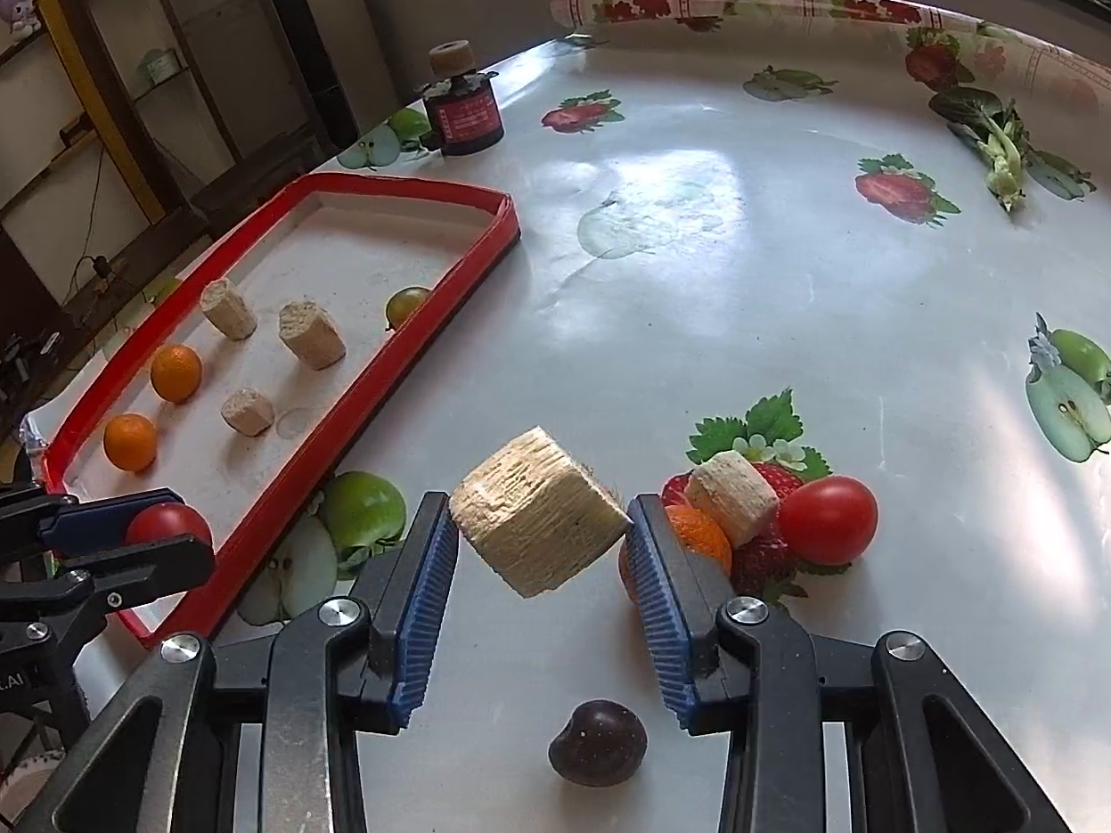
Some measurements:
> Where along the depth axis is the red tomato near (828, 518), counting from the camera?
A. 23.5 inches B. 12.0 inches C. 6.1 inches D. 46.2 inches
C
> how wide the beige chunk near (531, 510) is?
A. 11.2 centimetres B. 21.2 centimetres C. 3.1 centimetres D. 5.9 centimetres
C
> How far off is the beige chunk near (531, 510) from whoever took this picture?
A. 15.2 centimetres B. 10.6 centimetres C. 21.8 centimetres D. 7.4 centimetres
B
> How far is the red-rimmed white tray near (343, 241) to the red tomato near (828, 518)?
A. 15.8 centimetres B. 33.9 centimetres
B
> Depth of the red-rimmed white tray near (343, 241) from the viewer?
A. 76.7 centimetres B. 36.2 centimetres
B
